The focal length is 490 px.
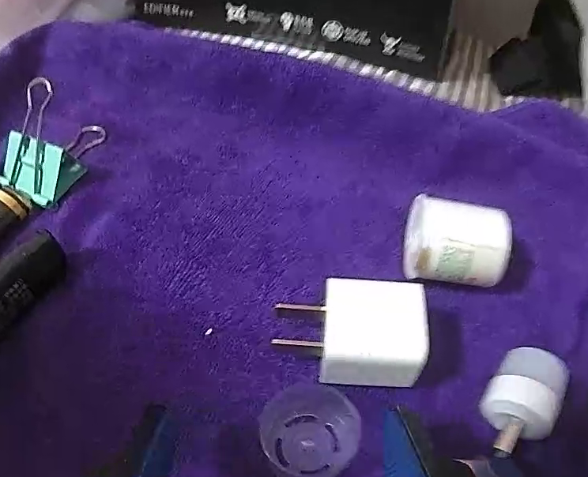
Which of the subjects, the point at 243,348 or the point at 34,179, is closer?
the point at 243,348

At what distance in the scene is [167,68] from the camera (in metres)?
0.228

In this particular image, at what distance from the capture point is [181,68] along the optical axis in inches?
8.89

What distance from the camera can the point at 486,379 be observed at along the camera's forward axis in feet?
0.483

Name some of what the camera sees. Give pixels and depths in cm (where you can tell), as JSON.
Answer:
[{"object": "white plug adapter", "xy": [373, 332], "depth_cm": 13.1}, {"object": "white cylinder", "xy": [460, 239], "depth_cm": 15.3}, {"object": "clear plastic cap", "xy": [310, 441]}]

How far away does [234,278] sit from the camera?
0.171 meters

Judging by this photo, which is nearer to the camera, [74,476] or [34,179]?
[74,476]

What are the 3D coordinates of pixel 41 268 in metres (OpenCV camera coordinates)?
(-0.090, 0.009, 0.158)

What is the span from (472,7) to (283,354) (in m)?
0.288

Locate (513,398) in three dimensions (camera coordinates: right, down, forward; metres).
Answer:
(0.064, 0.044, 0.124)

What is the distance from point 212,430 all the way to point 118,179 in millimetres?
120

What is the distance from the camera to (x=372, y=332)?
131 millimetres

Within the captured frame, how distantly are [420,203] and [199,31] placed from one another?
21.5 centimetres

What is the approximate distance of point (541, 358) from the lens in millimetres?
130

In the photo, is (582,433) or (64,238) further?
(64,238)

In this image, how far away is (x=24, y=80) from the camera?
24.0 centimetres

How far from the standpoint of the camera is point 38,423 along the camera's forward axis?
134 millimetres

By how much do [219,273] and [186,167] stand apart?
0.060m
